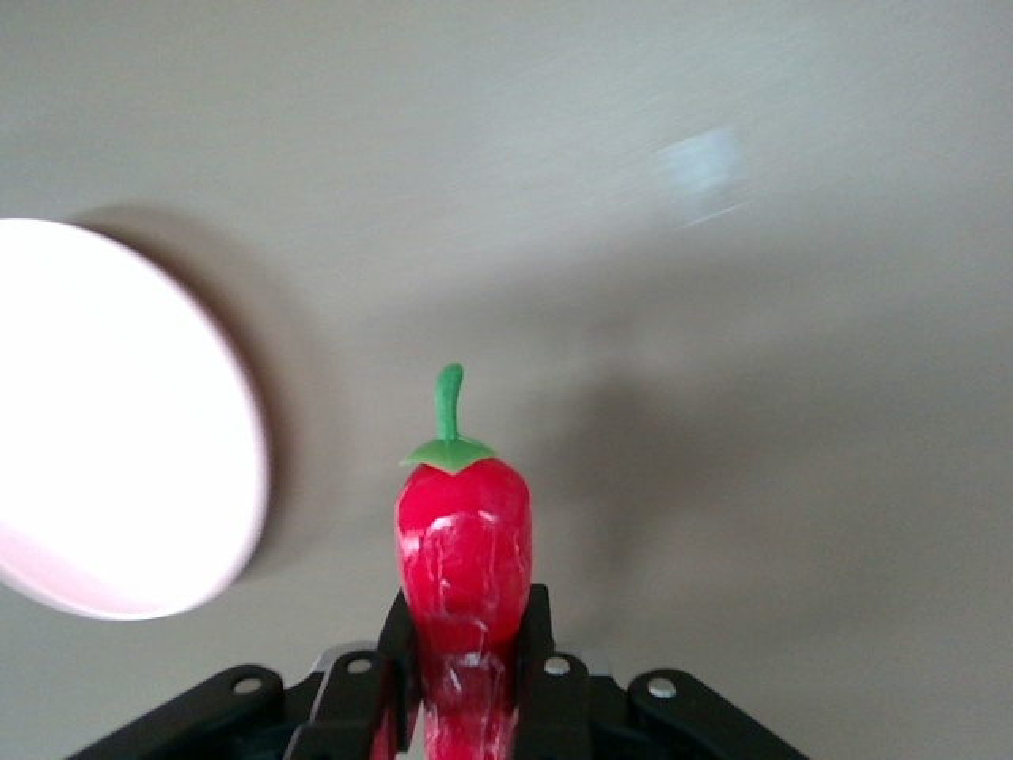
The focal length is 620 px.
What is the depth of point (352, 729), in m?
0.091
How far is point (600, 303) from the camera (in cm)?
24.5
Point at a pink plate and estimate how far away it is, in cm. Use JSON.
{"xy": [110, 421], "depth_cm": 30.5}
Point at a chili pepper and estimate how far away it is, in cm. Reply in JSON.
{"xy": [462, 547], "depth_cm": 12.4}
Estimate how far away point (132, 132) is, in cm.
26.7
